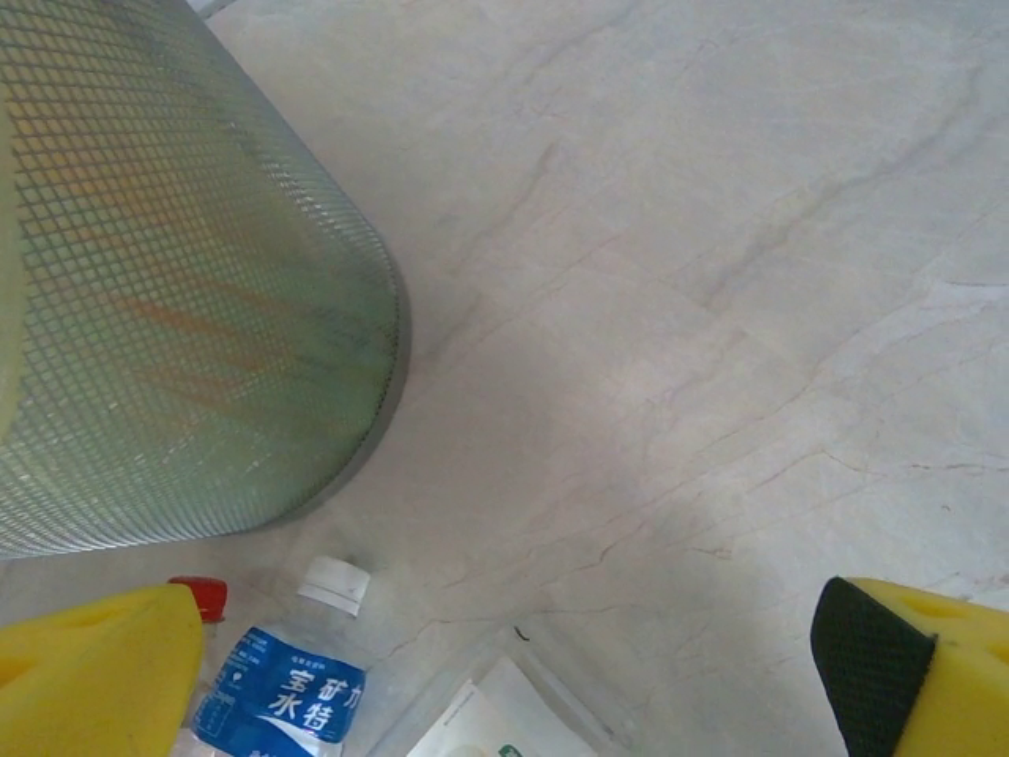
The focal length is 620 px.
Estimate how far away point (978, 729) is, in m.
0.064
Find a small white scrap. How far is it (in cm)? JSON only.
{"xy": [335, 581], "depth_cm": 29.9}
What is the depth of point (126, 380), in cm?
17.0
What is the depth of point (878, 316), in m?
0.285
